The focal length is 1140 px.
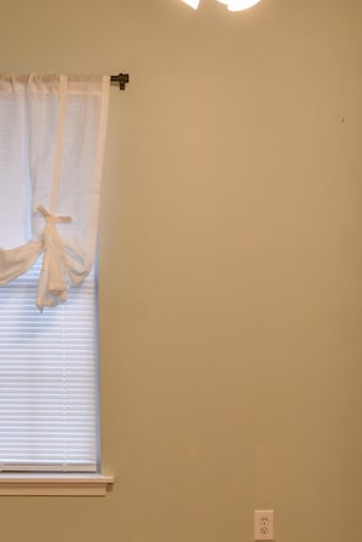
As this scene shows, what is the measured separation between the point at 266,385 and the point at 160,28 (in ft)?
5.01

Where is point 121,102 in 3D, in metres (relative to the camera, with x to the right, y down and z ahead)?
(-0.24, -0.69, 4.76)

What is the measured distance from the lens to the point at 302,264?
481 cm

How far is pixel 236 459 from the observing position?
479 centimetres

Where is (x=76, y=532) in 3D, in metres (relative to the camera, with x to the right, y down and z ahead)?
(-0.44, 1.11, 4.76)

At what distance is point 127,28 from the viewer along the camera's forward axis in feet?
15.6

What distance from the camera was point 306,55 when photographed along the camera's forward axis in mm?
4788

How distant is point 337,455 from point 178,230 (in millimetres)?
1162

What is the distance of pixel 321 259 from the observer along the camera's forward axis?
4.81 m

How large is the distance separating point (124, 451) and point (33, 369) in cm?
52

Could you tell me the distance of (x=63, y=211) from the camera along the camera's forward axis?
15.4 ft

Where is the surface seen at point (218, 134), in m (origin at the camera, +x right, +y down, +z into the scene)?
(0.15, -0.56, 4.78)

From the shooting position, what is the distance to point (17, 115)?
4.70 m

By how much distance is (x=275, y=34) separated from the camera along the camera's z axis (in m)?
4.79

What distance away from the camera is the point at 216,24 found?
4774 mm

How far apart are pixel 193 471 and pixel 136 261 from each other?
0.91 meters

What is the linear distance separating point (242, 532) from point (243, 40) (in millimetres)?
2045

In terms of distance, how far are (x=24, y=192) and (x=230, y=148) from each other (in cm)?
87
